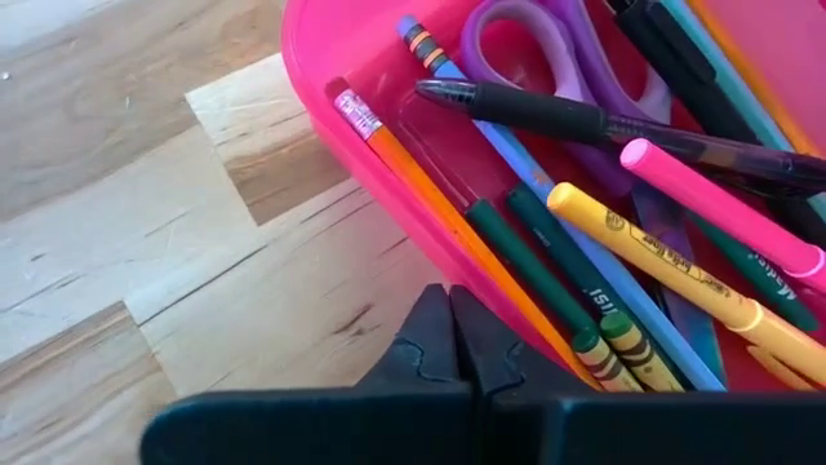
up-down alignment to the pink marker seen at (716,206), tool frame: 1.0 inches up
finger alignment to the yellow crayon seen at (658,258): 2.1 inches right; 0.5 inches up
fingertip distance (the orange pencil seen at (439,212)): 1.0 inches
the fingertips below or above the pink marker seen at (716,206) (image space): Below
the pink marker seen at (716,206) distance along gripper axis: 0.3 inches
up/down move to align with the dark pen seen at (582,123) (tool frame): 1.8 inches up
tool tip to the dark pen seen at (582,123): 2.4 inches
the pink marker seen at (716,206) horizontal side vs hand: Right
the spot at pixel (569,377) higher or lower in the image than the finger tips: Lower
